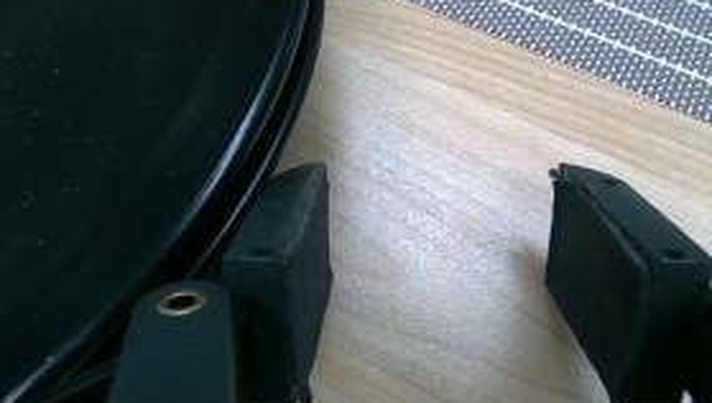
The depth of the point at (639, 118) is 0.124m.
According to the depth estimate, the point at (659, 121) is 0.124m from the camera.
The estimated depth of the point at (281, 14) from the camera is 0.096m.
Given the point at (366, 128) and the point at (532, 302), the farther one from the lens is the point at (366, 128).
